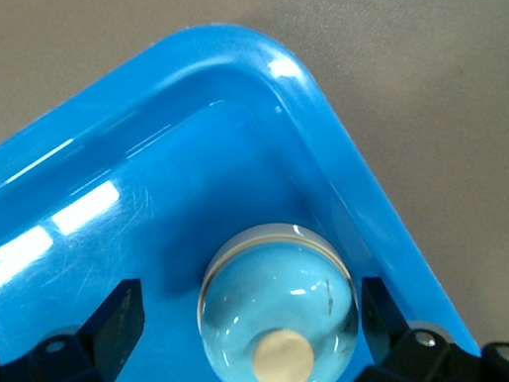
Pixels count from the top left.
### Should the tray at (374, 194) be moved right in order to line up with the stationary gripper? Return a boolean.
false

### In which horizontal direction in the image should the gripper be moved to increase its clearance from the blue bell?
left

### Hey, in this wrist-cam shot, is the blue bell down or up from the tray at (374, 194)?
down

